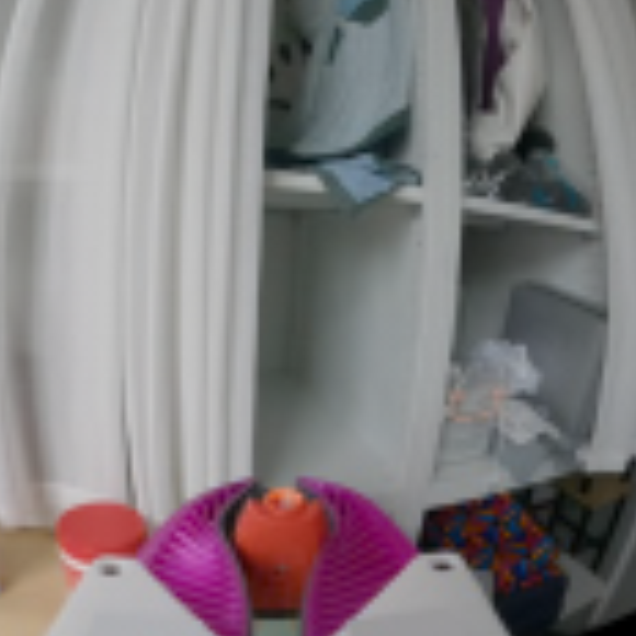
Need the farther of the point at 309,430 and the point at 112,260 from the camera. -> point at 309,430
How much distance lies between the point at 578,424 and the point at 95,112, point to point? In inches, please. Round it. Digits only. -> 32
Distance of the point at 326,128 relative to the point at 112,260? In inches, please. Round it. Digits only. -> 15
How far is the point at 381,101 to the point at 309,430? In inches, please. Round it. Digits only. -> 22
Tell me the distance from the viewpoint to the point at 112,68. In inches, please. Round it. Digits only. -> 17
If I'm looking through this camera, how far away is the point at 578,424? In inches, please. Round it. Digits only. -> 27
Which of the point at 326,128 and the point at 95,112 is at the greater distance from the camera? -> point at 326,128
